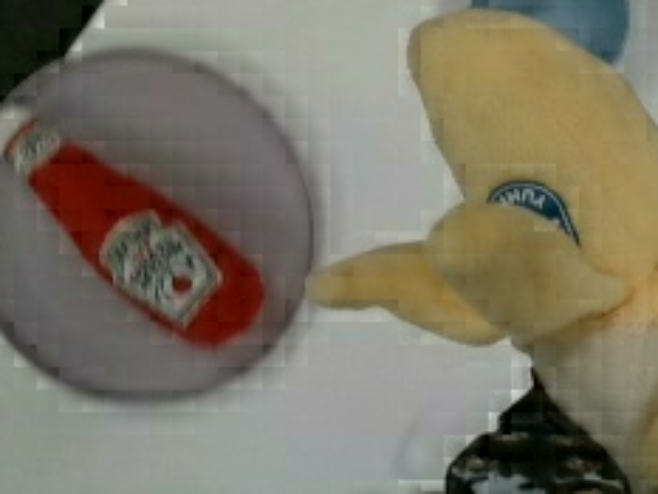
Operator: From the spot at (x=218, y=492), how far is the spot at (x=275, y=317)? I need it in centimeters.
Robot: The distance from the spot at (x=218, y=492) to the spot at (x=275, y=317) is 12.9 cm.
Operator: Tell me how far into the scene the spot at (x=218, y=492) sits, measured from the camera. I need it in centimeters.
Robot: The depth of the spot at (x=218, y=492) is 62.6 cm.
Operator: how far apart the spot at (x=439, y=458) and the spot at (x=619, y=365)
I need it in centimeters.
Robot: The straight-line distance between the spot at (x=439, y=458) and the spot at (x=619, y=365) is 47.4 cm.
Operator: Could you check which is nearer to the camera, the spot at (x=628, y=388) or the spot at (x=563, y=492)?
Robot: Comparing how far the spot at (x=628, y=388) and the spot at (x=563, y=492) are from the camera, the nearer is the spot at (x=563, y=492).
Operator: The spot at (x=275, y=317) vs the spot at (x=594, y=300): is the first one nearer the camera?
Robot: no
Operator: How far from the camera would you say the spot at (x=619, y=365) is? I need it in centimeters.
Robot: The range from the camera to the spot at (x=619, y=365) is 14.8 cm.
